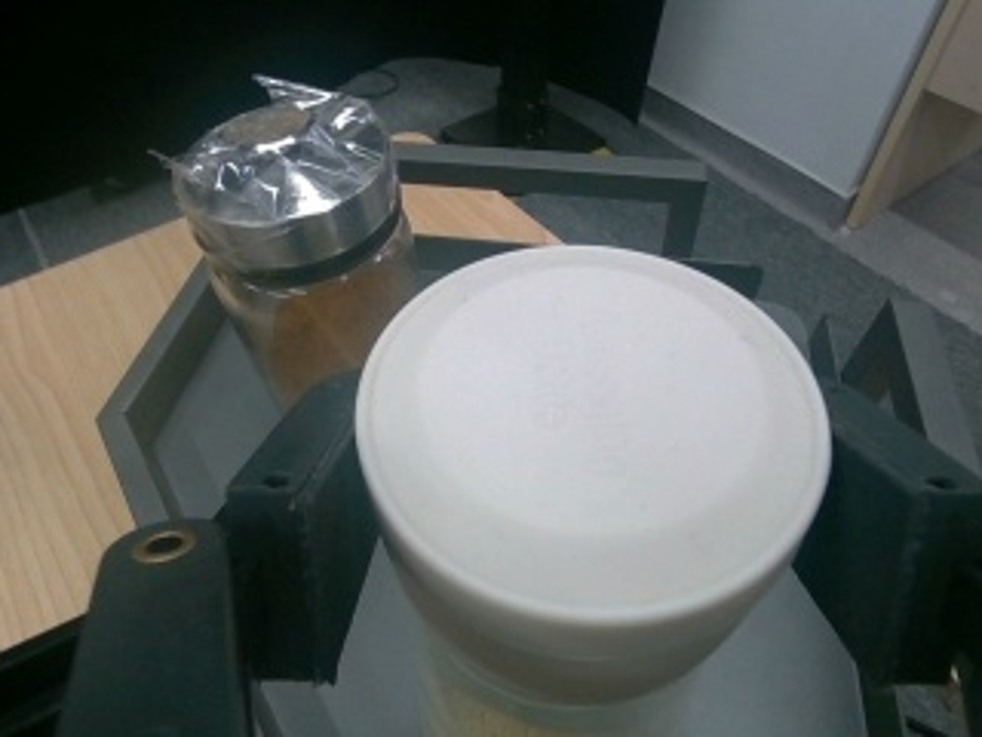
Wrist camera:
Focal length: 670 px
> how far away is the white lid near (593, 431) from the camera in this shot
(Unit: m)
0.081 m
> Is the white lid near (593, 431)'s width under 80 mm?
yes
